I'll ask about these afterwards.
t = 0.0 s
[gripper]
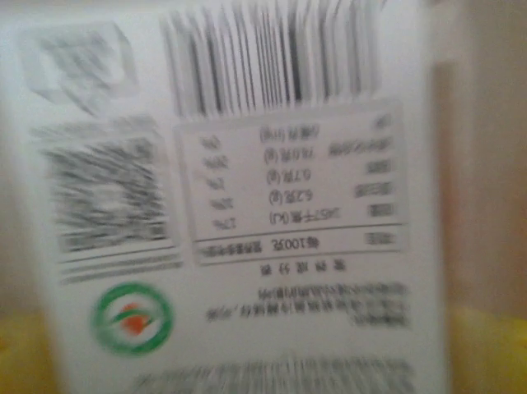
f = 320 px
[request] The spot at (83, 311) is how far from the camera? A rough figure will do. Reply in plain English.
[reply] Estimated at 69 millimetres.
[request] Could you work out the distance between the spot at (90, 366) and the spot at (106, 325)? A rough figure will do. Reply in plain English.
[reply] They're about 10 millimetres apart.
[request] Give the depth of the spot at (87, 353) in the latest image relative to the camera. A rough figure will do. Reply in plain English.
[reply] Approximately 69 millimetres.
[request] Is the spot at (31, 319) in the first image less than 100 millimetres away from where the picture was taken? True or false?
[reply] True.
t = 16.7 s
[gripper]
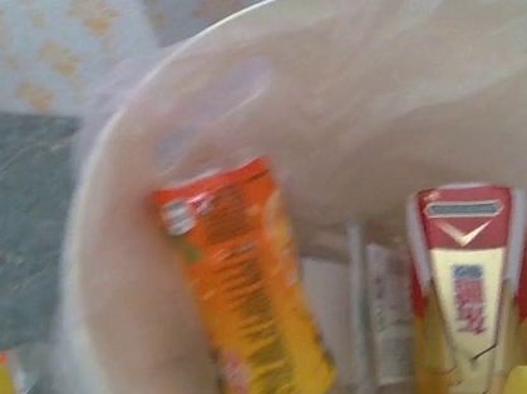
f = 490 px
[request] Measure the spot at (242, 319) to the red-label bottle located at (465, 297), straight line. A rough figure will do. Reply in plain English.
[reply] Around 125 millimetres.
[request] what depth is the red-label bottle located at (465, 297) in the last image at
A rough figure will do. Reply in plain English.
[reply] 265 millimetres, roughly.
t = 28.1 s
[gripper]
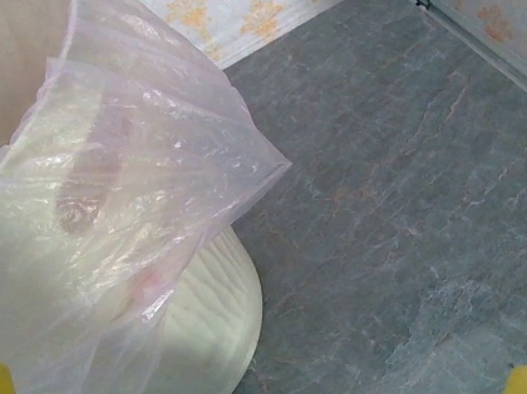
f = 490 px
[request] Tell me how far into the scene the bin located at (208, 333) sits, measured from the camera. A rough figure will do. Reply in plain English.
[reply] Its depth is about 336 millimetres.
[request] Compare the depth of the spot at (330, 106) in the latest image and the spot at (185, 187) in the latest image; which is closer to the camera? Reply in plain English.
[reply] The spot at (185, 187) in the latest image, it seems.
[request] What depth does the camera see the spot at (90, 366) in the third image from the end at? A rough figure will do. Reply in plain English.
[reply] The camera is 69 millimetres from the spot at (90, 366) in the third image from the end.
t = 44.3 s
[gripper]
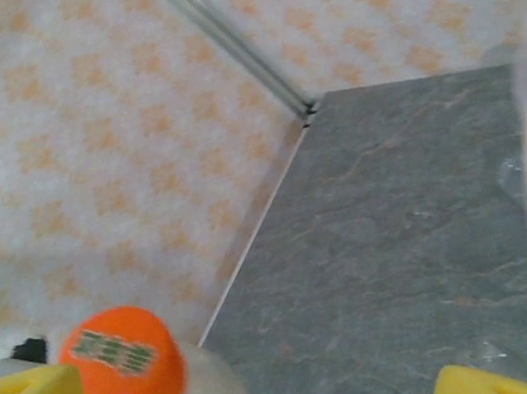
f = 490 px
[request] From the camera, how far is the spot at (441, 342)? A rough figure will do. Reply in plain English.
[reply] The depth is 492 millimetres.
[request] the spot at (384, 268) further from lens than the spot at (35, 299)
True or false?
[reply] False.
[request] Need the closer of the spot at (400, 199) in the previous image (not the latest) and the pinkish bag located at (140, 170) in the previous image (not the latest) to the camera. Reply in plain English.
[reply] The pinkish bag located at (140, 170) in the previous image (not the latest) is nearer.
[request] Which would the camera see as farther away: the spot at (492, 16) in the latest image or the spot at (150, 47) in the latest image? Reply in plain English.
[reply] The farther one is the spot at (150, 47) in the latest image.
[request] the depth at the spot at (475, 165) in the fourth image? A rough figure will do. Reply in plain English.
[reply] That's 573 millimetres.
